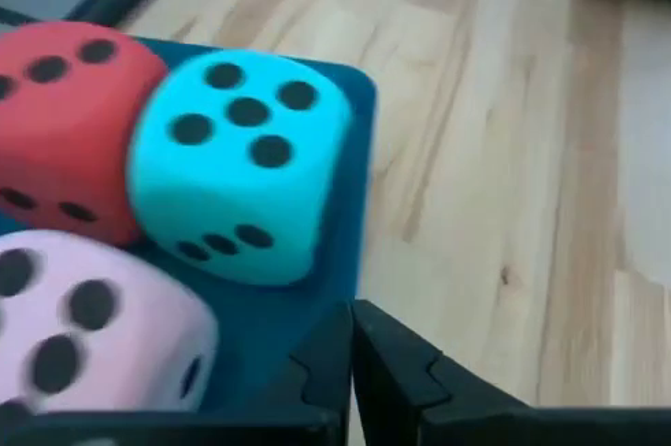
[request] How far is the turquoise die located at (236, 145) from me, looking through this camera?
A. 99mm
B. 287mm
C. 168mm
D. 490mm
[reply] C
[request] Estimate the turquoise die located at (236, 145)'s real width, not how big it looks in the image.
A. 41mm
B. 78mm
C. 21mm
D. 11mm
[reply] B
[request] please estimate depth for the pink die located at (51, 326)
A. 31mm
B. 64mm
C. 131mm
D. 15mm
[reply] C
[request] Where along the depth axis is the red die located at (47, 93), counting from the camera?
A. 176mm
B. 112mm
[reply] A
